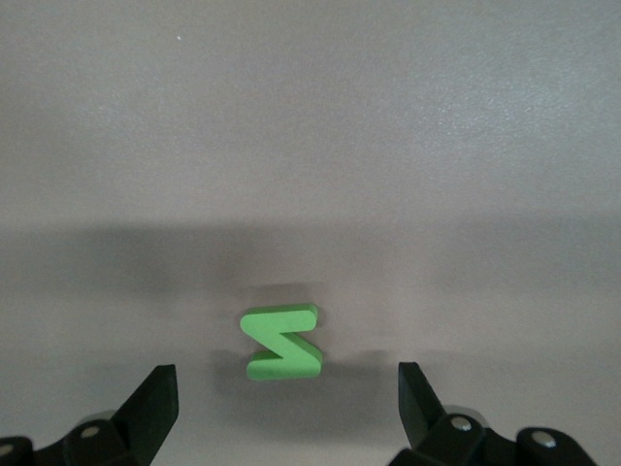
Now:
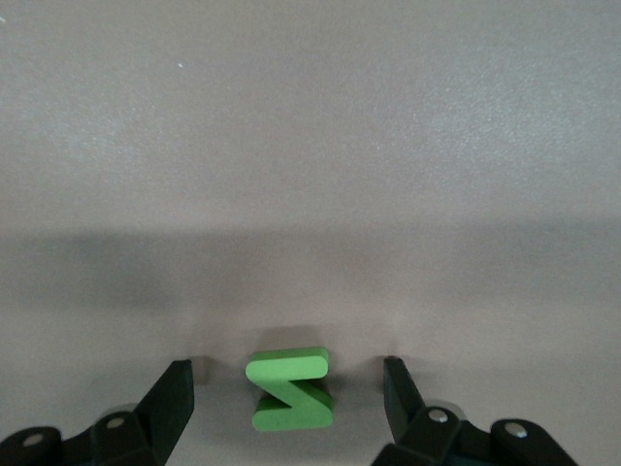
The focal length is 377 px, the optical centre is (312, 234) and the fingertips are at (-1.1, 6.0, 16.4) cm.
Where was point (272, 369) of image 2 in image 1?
[264, 322]
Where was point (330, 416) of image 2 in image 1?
[318, 366]
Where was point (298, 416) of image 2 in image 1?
[289, 366]
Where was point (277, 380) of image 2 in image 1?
[268, 332]
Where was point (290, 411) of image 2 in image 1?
[281, 361]
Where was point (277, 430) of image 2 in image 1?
[269, 379]
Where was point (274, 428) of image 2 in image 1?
[266, 377]
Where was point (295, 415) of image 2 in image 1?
[286, 365]
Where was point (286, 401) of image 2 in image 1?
[278, 352]
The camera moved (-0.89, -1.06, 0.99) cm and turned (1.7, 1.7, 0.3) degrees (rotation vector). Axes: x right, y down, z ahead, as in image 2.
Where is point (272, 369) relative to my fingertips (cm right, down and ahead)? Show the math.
Match in image 1: (264, 322)
Lens distortion: small
With the camera's turn undone = (264, 322) rotated by (-1.7, -1.7, -0.3) degrees = (253, 335)
Disparity in y = 335 - 369 = -34 px
Pixels from centre = 335 - 234 = 101 px
Depth = (focal length * move down - pixels from centre * move ahead) / disparity = (377 * (-1.06) - 101 * 0.99) / (-34) = (-399.62 - 99.99) / (-34) = -499.61 / (-34) = 14.7 cm
Right of the camera = (x - centre x) * depth / focal length = (272 - 312) * 14.7 / 377 = -1.6 cm
Down from the camera = (y - centre y) * depth / focal length = (369 - 234) * 14.7 / 377 = 5.3 cm
From the fingertips = (right, down, depth) - fingertips = (-1.6, 5.3, 14.7) - (-1.1, 6.0, 16.4) = (-0.5, -0.7, -1.7) cm
Would the fingertips close on that exact spot? yes
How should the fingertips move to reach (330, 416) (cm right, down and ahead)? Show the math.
Match in image 1: (318, 366)
Lens distortion: small
With the camera's turn undone = (318, 366) rotated by (-1.7, -1.7, -0.3) degrees = (308, 379)
Disparity in y = 379 - 416 = -37 px
Pixels from centre = 379 - 234 = 145 px
Depth = (focal length * move down - pixels from centre * move ahead) / disparity = (377 * (-1.06) - 145 * 0.99) / (-37) = (-399.62 - 143.55) / (-37) = -543.17 / (-37) = 14.7 cm
Right of the camera = (x - centre x) * depth / focal length = (330 - 312) * 14.7 / 377 = 0.7 cm
Down from the camera = (y - centre y) * depth / focal length = (416 - 234) * 14.7 / 377 = 7.1 cm
From the fingertips = (right, down, depth) - fingertips = (0.7, 7.1, 14.7) - (-1.1, 6.0, 16.4) = (1.8, 1.1, -1.7) cm
Would the fingertips close on that exact spot? yes
